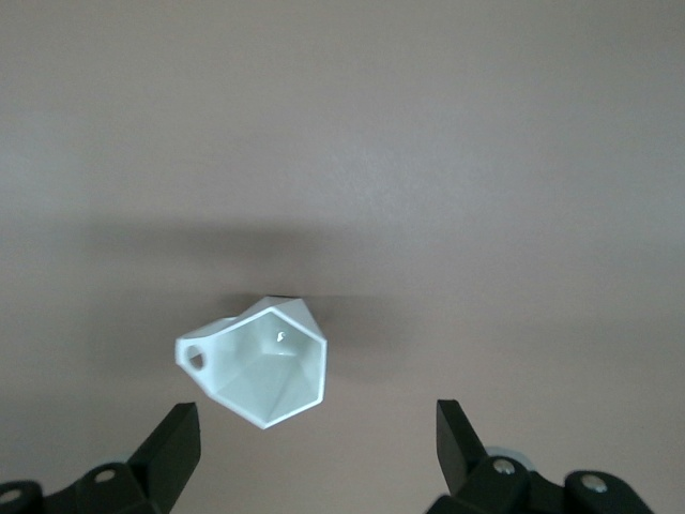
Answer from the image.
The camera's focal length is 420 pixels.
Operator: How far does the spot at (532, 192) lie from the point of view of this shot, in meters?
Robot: 0.379 meters
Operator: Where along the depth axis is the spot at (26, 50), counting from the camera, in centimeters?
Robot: 34.7 centimeters
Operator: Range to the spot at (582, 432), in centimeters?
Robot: 41.0 centimeters
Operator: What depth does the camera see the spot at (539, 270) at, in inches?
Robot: 15.3 inches
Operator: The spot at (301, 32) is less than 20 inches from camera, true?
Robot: yes
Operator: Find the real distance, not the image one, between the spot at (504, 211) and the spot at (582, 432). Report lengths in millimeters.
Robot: 237 millimeters
